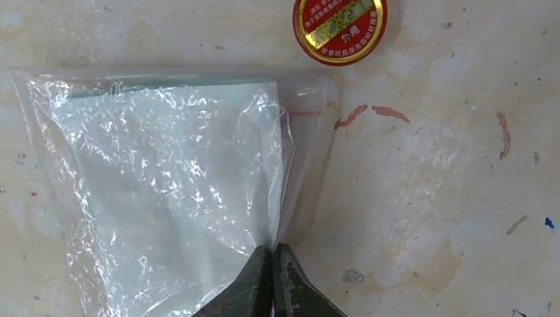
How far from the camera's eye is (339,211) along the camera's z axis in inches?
5.70

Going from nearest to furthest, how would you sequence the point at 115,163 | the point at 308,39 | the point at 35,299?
the point at 308,39 < the point at 115,163 < the point at 35,299

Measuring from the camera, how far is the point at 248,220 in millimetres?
144

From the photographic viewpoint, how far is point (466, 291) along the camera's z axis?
0.480ft

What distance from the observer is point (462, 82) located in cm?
13.1

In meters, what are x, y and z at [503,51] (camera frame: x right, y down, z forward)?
(0.063, -0.030, 0.128)

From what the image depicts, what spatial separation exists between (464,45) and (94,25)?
0.359 feet

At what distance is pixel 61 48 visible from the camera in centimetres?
14.3

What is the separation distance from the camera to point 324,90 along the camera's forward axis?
0.137 metres

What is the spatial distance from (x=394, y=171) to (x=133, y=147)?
0.083 metres

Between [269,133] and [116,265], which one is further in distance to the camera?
[116,265]

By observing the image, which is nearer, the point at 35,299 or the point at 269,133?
the point at 269,133

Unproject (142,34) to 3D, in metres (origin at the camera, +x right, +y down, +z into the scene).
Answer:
(-0.041, -0.037, 0.139)

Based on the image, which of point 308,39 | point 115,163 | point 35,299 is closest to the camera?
point 308,39

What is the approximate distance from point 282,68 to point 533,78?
0.238 ft

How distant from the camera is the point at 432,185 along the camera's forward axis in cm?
13.9

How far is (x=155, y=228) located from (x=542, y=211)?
12.5cm

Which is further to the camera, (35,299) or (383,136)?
(35,299)

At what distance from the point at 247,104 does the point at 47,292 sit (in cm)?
10.7

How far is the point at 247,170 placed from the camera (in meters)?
0.140

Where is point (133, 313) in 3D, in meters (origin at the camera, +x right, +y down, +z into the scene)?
(-0.054, 0.057, 0.160)

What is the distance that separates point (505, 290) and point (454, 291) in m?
0.016

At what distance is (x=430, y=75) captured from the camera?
0.132 m
